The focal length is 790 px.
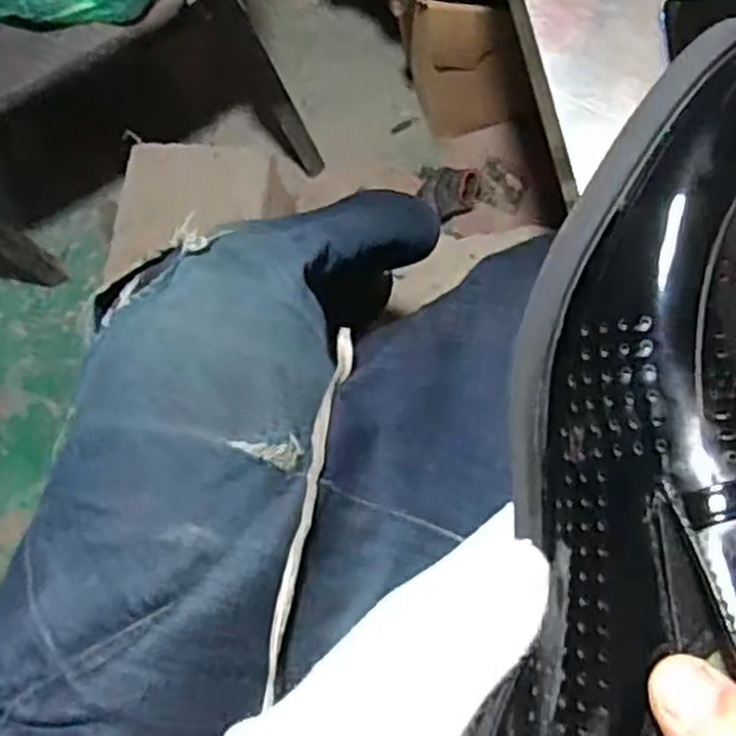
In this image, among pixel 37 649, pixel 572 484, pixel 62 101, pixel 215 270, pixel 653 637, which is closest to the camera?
pixel 653 637

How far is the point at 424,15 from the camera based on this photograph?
3.136 ft

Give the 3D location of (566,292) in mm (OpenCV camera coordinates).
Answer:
(60, -23, 235)

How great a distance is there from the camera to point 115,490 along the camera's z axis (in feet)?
1.248

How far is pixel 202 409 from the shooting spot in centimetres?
38.6

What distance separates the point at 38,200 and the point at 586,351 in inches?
46.00

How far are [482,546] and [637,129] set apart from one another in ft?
0.485

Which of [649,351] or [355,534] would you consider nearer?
[649,351]

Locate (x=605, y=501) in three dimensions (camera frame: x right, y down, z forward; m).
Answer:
(0.068, 0.038, 0.224)

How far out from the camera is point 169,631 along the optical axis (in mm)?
360

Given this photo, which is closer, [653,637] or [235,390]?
[653,637]

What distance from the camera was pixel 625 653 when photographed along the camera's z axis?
0.710 ft

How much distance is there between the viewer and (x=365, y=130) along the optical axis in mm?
1256

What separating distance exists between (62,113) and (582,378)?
1.156 metres

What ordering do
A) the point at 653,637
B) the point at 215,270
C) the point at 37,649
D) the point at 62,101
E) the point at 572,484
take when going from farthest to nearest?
1. the point at 62,101
2. the point at 215,270
3. the point at 37,649
4. the point at 572,484
5. the point at 653,637

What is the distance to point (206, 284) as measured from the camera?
40.3cm

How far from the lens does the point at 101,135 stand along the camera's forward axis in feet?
4.000

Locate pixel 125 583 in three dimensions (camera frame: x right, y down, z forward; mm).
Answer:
(-106, 94, 369)

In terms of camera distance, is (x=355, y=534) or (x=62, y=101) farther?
(x=62, y=101)

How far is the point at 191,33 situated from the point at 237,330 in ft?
3.188

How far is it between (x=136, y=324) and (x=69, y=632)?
0.141 meters

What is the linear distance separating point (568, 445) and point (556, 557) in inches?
1.35

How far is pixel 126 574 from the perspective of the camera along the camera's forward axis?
0.370m
